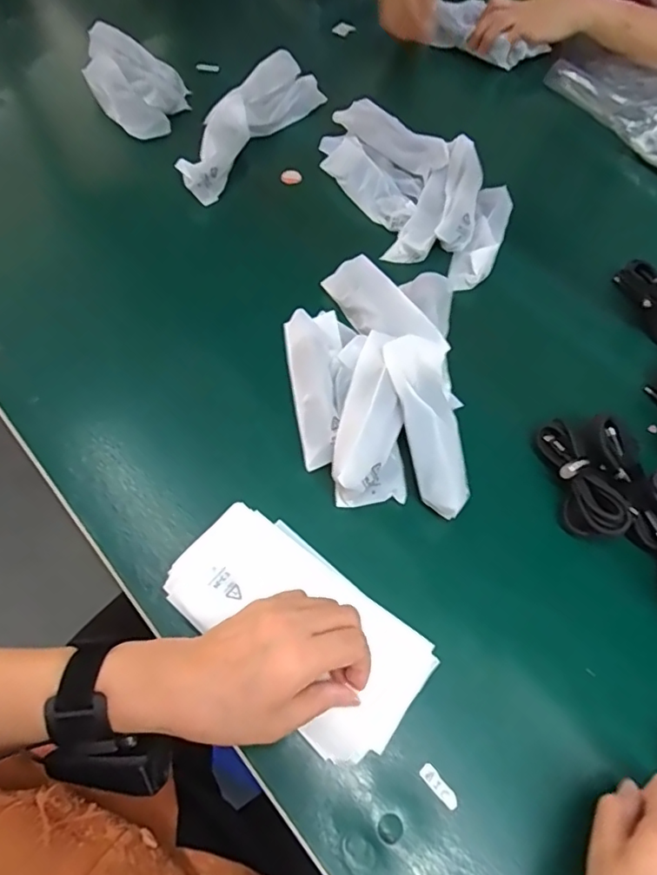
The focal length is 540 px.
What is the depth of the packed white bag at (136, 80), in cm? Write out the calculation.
Endpoints: (89, 29), (188, 110)
True span: about 16.6 cm
Apparent span = sqrt((188 - 89)^2 + (110 - 29)^2) = 128 px
Distance = focal length * true span / apparent span = 540 * 16.6 / 128 = 70.0 cm
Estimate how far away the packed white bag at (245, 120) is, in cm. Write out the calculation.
Endpoints: (187, 189), (312, 74)
True span: about 20.9 cm
Apparent span = sqrt((312 - 187)^2 + (189 - 74)^2) = 170 px
Distance = focal length * true span / apparent span = 540 * 20.9 / 170 = 66.4 cm
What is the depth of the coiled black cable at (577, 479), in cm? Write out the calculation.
Endpoints: (540, 428), (622, 536)
True span: about 11.0 cm
Apparent span = sqrt((622 - 540)^2 + (536 - 428)^2) = 136 px
Distance = focal length * true span / apparent span = 540 * 11.0 / 136 = 43.7 cm
